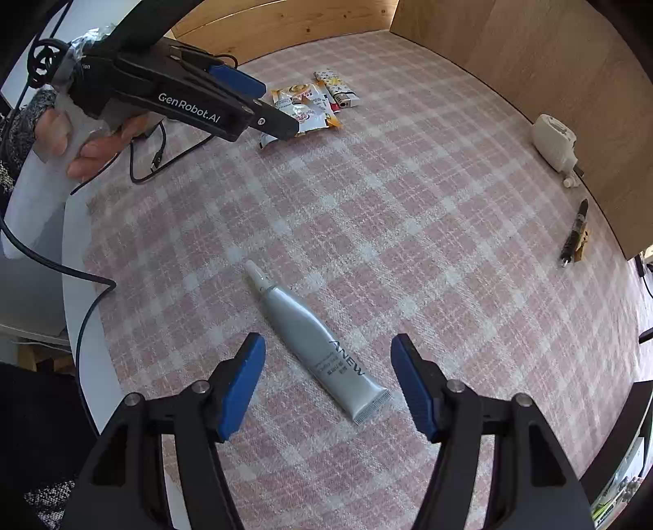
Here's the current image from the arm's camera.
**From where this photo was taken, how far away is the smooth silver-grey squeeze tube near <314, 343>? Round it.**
around 14cm

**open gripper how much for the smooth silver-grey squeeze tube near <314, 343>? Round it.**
around 3cm

